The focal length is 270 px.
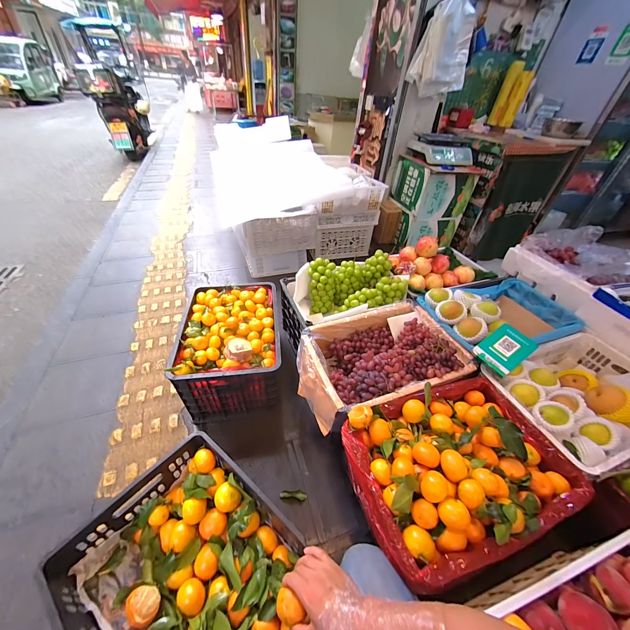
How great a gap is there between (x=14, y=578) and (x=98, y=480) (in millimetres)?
222

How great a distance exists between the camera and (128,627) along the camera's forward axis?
1.683 ft

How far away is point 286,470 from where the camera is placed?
33.64 inches

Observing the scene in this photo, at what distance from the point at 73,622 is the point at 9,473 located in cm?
61.0

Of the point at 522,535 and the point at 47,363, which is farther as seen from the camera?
the point at 47,363

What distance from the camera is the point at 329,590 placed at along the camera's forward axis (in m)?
0.447

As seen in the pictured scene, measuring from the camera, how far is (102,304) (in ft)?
4.541

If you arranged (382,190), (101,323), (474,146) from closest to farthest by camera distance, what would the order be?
(101,323)
(382,190)
(474,146)

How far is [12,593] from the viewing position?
0.634 meters

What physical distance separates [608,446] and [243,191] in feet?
6.131

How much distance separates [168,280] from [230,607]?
1.465m

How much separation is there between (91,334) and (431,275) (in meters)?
1.531

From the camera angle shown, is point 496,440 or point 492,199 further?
point 492,199

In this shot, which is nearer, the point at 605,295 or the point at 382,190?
the point at 605,295

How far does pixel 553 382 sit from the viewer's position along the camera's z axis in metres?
0.785

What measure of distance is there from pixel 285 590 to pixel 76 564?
16.87 inches

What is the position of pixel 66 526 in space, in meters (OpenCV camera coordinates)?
(-0.670, 0.570, 0.733)

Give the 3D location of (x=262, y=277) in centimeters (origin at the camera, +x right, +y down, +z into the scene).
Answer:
(-32.4, -23.1, 169.2)

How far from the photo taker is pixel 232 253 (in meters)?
1.817

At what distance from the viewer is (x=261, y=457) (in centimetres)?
87.0

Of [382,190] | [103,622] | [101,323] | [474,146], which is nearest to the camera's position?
[103,622]

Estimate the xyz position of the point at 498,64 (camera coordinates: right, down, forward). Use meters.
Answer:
(1.241, -1.693, 1.838)

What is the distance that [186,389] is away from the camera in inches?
32.92
